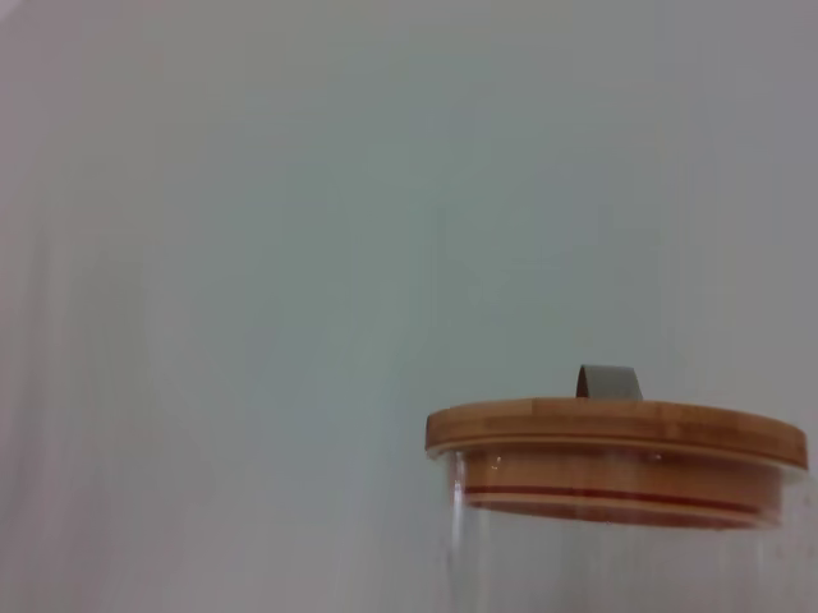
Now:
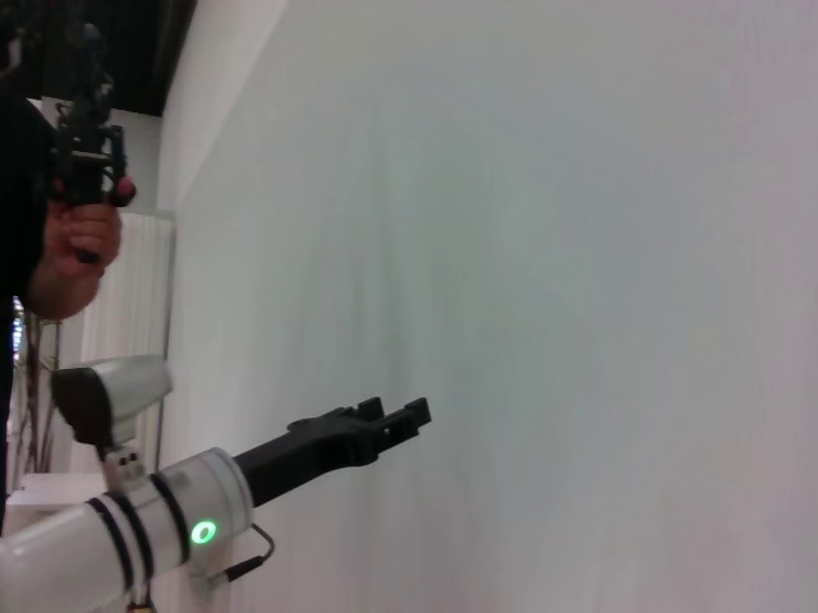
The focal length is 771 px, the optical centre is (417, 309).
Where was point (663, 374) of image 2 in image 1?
[252, 509]
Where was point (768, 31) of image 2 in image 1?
[357, 242]
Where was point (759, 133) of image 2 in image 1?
[343, 319]
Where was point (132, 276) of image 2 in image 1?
out of view
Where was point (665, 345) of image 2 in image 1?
[256, 483]
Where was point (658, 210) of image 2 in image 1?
[267, 365]
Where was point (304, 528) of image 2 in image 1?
out of view
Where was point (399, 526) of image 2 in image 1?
out of view
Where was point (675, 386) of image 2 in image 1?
[259, 520]
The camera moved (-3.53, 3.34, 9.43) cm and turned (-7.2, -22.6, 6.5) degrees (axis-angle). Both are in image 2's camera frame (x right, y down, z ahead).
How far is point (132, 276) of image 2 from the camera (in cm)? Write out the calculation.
In image 1: out of view, so can't triangulate
Depth ≈ 243.8 cm
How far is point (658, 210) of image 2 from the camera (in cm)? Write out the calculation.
In image 1: (267, 365)
Lens distortion: small
With the camera's turn undone = (267, 365) rotated by (7.2, 22.6, -6.5) degrees = (577, 266)
Parallax in x = 577 − 658 = -81 px
Pixels from centre = 577 − 417 = 160 px
Depth = (focal length × move right − pixels from centre × move ahead) ÷ parallax = (771 × (-3.53) − 160 × 9.43) ÷ (-81) = (-2721.63 − 1508.8) ÷ (-81) = -4230.43 ÷ (-81) = 52.2 cm
